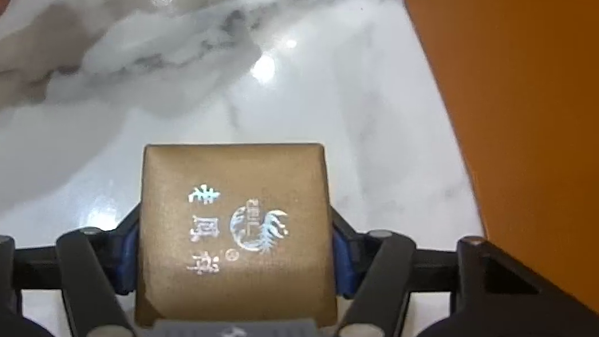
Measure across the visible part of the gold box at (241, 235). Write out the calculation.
True size ≈ 5.1 cm
Endpoints: (140, 235), (331, 235)
Size in pixels = 331 - 140 = 191 px
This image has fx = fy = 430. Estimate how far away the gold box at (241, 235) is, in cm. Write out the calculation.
Depth = focal length * true size / size in pixels = 430 * 5.1 / 191 = 11.5 cm
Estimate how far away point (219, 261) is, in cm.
10.6
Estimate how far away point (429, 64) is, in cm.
21.2
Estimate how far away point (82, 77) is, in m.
0.208
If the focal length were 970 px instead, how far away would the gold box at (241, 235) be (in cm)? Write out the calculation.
Depth = focal length * true size / size in pixels = 970 * 5.1 / 191 = 25.9 cm
